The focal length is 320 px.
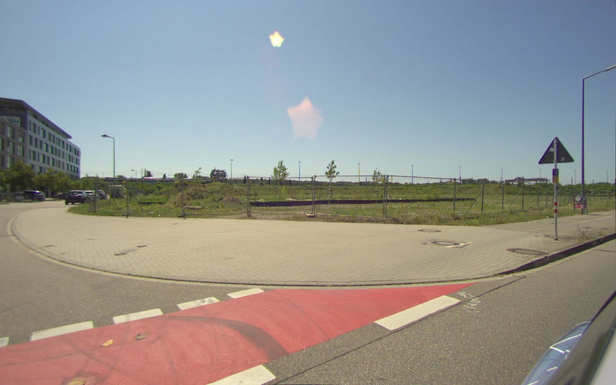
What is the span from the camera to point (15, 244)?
9358 mm

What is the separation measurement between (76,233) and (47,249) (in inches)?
126

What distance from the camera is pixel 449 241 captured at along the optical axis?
27.5 ft

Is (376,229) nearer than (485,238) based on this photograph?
No

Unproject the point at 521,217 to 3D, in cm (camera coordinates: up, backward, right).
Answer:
(-127, -1456, 996)

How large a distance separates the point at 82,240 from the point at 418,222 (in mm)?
11896

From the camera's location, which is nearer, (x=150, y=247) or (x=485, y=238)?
(x=150, y=247)

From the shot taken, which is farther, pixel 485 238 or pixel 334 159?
pixel 334 159

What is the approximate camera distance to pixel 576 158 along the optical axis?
883 centimetres

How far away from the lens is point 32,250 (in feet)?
27.8

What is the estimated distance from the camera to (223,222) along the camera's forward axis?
44.5 ft

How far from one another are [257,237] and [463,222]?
839 centimetres

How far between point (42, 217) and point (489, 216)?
72.9 ft

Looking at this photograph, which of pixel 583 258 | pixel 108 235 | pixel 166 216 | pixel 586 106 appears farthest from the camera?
pixel 586 106

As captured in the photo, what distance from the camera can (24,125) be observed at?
78.4m

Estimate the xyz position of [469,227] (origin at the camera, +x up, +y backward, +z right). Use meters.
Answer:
(-1.33, -11.27, 5.87)

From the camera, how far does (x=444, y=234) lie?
31.4ft

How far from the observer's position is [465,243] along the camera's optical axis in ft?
26.2

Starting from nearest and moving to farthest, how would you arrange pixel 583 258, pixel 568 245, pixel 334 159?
1. pixel 583 258
2. pixel 568 245
3. pixel 334 159

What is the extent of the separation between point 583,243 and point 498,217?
231 inches

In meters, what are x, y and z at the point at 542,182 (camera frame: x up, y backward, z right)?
(0.49, -23.78, 17.82)

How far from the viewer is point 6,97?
262ft

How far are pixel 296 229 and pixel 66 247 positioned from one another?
21.8 feet
